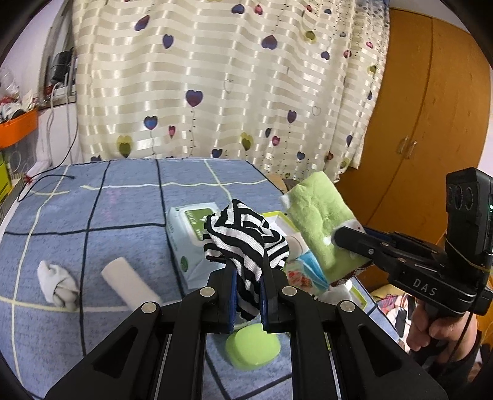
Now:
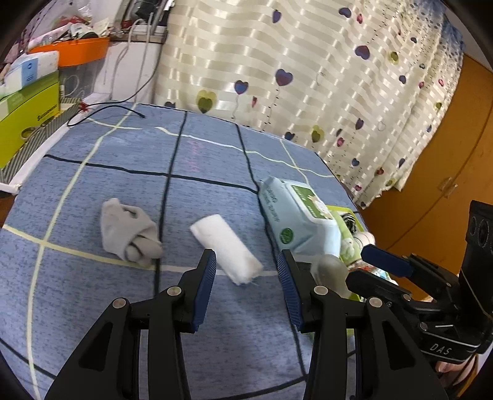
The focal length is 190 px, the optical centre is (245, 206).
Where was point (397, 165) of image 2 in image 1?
[345, 144]
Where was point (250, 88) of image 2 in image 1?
[160, 120]
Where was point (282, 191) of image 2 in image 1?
[175, 220]
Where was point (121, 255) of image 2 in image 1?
[55, 303]
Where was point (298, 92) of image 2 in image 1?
[212, 107]
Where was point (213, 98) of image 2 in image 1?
[130, 141]
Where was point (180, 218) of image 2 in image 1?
[96, 266]
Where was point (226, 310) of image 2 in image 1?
hidden
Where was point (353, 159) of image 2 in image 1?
[298, 153]
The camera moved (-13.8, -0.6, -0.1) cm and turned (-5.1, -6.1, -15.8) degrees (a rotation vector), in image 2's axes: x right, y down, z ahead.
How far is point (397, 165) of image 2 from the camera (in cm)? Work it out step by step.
Same point in image 1: (345, 144)
Lens distortion: too large to triangulate
Depth ≈ 76.9 cm
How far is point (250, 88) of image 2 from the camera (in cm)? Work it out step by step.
Same point in image 1: (160, 120)
Lens distortion: too large to triangulate
Depth ≈ 51.7 cm
